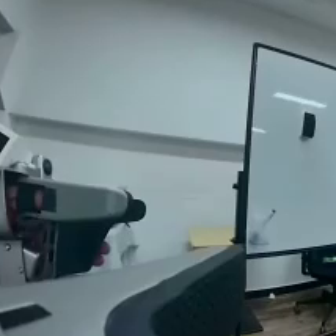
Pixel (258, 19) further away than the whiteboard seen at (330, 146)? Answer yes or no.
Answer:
Yes.
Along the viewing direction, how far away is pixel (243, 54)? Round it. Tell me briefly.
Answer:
Maybe 7 feet.
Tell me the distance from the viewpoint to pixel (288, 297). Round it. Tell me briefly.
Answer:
It's roughly 7 feet from the lens.
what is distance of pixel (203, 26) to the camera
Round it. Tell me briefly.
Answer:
The depth is 7 feet.
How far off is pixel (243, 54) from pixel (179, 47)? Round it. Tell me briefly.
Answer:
Best guess: 2 feet.
